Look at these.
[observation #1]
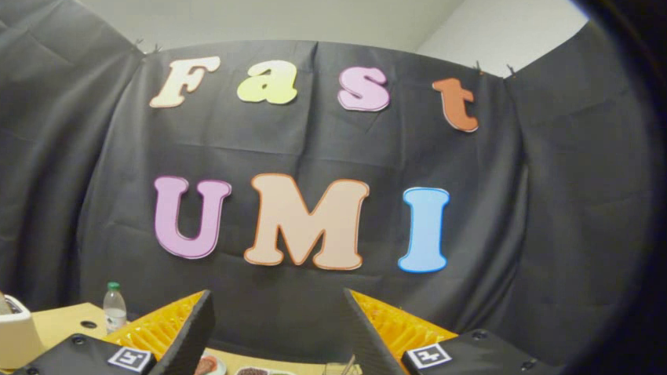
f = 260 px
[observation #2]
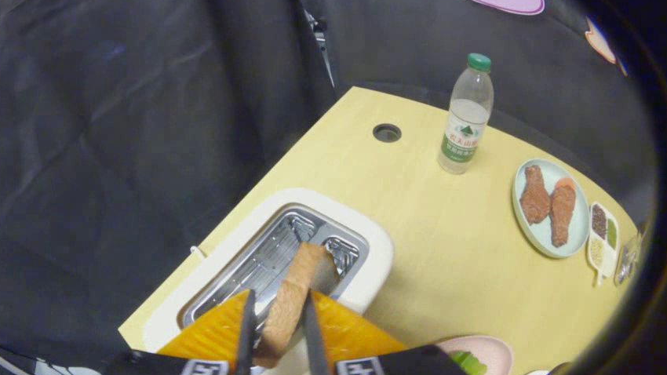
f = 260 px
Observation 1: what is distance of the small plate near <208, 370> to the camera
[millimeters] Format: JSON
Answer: {"result_mm": 414}
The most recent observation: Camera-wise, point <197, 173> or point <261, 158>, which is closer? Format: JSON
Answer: {"result": "point <197, 173>"}
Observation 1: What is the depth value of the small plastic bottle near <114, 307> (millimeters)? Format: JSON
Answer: {"result_mm": 394}
